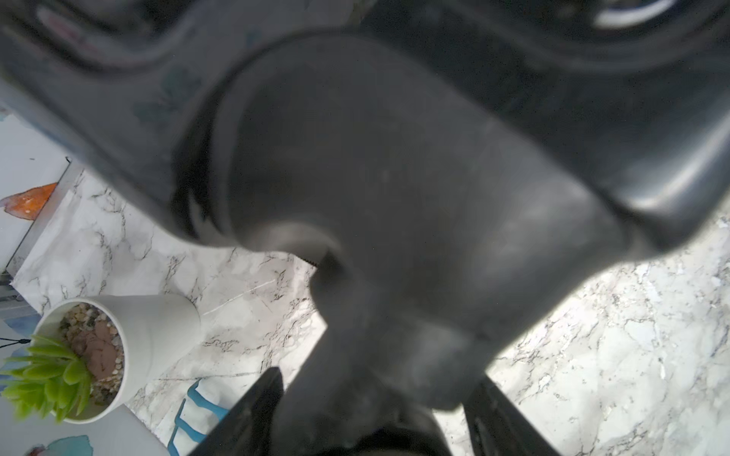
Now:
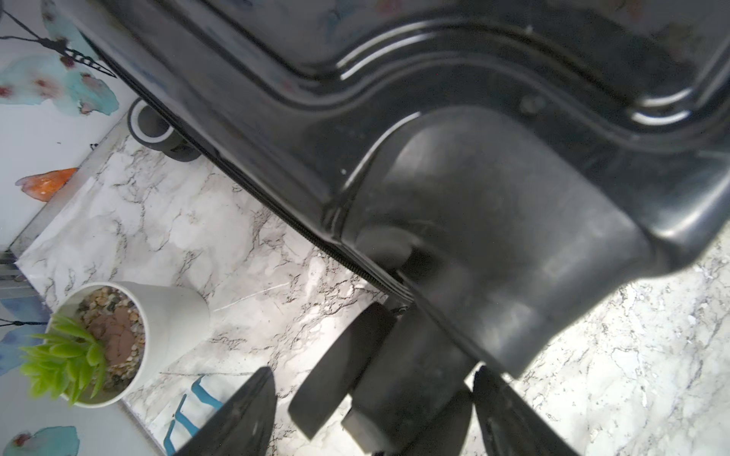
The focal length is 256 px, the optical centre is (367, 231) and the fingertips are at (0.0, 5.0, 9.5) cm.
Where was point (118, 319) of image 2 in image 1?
[98, 334]
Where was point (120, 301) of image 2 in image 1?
[98, 315]
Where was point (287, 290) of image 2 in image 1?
[274, 287]
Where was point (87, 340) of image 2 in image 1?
[69, 358]
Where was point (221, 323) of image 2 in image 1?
[212, 327]
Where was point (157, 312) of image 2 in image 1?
[136, 324]
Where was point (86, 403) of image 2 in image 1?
[75, 419]
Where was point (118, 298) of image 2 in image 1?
[97, 313]
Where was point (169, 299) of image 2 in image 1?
[151, 309]
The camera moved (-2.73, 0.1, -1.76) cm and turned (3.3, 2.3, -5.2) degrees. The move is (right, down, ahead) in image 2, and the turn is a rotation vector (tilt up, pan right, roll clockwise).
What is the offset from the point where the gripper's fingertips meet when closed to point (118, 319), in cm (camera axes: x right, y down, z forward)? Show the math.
In image 1: (98, 334)
Lens distortion: small
Corrected for the turn = (98, 334) rotated by (-3.3, -2.3, 5.2) degrees = (59, 329)
Shift in x = 59 - 118 = -59 px
Pixels from centre = 59 - 367 = -308 px
Depth = (focal length * move right - pixels from centre * move ahead) / shift = (256 * (-2.73) - (-308) * (-1.76)) / (-59) = (-698.88 - 542.08) / (-59) = -1240.96 / (-59) = 21.0 cm
Right of the camera ~ -20.6 cm
Down from the camera ~ 6.8 cm
Offset = (right, down, depth) - fingertips = (-20.6, 6.8, 21.0) - (0.0, 5.0, 9.5) = (-20.6, 1.8, 11.5) cm
Would the fingertips close on that exact spot? no
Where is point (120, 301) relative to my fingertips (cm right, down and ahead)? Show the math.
In image 1: (98, 315)
Lens distortion: small
Corrected for the turn = (98, 315) rotated by (-3.3, -2.3, 5.2) degrees = (62, 309)
Shift in x = 62 - 120 = -58 px
Pixels from centre = 62 - 367 = -305 px
Depth = (focal length * move right - pixels from centre * move ahead) / shift = (256 * (-2.73) - (-305) * (-1.76)) / (-58) = (-698.88 - 536.8) / (-58) = -1235.68 / (-58) = 21.3 cm
Right of the camera ~ -20.7 cm
Down from the camera ~ 5.5 cm
Offset = (right, down, depth) - fingertips = (-20.7, 5.5, 21.3) - (0.0, 5.0, 9.5) = (-20.7, 0.5, 11.8) cm
Would the fingertips close on that exact spot? no
